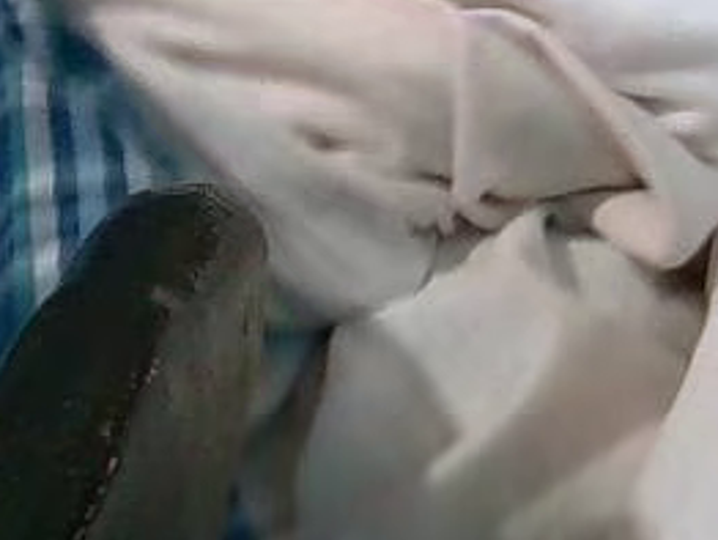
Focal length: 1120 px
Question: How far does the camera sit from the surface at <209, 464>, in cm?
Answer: roughly 9.4 centimeters

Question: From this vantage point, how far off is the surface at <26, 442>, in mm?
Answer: roughly 69 millimeters

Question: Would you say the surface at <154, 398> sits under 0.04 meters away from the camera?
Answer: no

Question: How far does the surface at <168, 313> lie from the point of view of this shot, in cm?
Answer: roughly 7.9 centimeters

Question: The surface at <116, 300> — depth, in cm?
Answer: roughly 8.2 centimeters

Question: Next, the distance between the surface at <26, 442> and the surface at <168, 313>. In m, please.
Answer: roughly 0.014 meters

